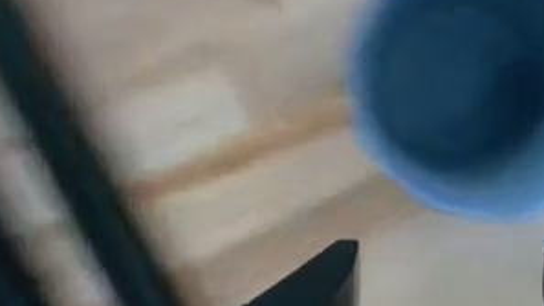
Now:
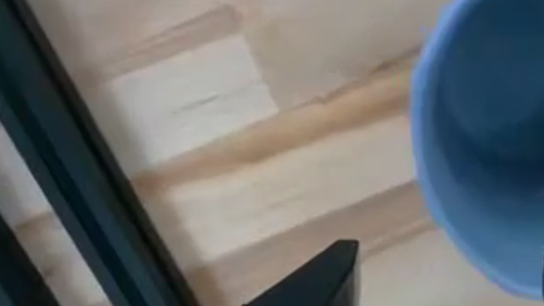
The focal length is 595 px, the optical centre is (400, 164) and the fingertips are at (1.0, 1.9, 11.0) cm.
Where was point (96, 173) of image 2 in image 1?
[98, 185]
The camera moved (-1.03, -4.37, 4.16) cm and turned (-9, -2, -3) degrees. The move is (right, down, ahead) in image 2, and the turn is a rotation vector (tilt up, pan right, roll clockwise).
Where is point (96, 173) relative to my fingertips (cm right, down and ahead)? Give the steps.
Same point in image 1: (98, 185)
Lens distortion: small
Without the rotation = (98, 185) rotated by (9, 2, 3) degrees = (123, 76)
Disparity in y = 76 - 173 = -97 px
Pixels from centre = 76 - 164 = -88 px
Depth = (focal length × move down - pixels from centre × move ahead) / disparity = (595 × (-4.37) - (-88) × 4.16) / (-97) = (-2600.15 - (-366.08)) / (-97) = -2234.07 / (-97) = 23.0 cm
Right of the camera ≈ -11.9 cm
Down from the camera ≈ 0.3 cm
Offset = (right, down, depth) - fingertips = (-11.9, 0.3, 23.0) - (1.0, 1.9, 11.0) = (-12.9, -1.6, 12.0) cm
Between the fingers? no
